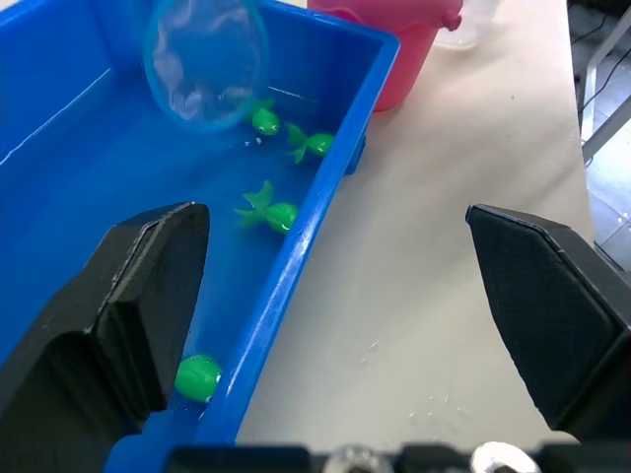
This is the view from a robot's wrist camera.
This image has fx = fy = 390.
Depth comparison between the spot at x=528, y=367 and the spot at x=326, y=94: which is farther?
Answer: Between the spot at x=528, y=367 and the spot at x=326, y=94, the one lying at greater depth is the spot at x=326, y=94.
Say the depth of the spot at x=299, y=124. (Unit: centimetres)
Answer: The range from the camera to the spot at x=299, y=124 is 26.7 cm.
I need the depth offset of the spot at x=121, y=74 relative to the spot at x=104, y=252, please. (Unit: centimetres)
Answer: Relative to the spot at x=104, y=252, the spot at x=121, y=74 is further back by 20.4 cm.
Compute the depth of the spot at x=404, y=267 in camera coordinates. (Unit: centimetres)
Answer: From where the picture was taken, the spot at x=404, y=267 is about 23.4 cm away.
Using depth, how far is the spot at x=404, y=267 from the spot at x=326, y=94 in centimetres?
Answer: A straight line from the spot at x=404, y=267 to the spot at x=326, y=94 would be 12.2 cm long.
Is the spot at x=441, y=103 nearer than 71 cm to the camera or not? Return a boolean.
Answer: true
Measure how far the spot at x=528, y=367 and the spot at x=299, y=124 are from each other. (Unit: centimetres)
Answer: The estimated distance from the spot at x=299, y=124 to the spot at x=528, y=367 is 22.3 cm.
